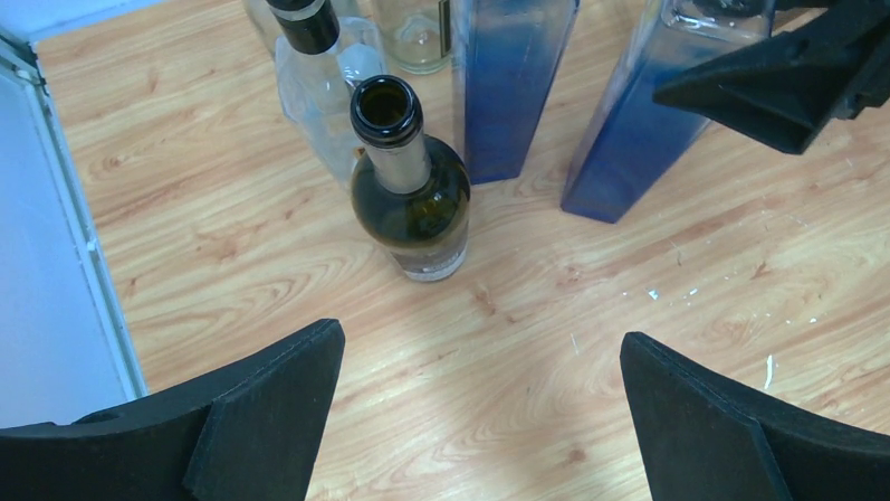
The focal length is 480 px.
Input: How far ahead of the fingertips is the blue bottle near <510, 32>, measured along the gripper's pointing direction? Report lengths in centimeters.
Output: 18.0 cm.
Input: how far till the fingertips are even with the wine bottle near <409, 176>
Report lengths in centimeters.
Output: 10.6 cm.
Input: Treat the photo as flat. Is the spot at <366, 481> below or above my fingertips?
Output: Below.
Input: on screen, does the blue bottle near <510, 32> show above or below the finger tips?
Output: Above.
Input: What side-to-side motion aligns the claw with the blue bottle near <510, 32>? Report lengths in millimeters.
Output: Right: 13 mm.
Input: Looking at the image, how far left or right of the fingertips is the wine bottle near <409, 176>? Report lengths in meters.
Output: Left: 0.037 m.
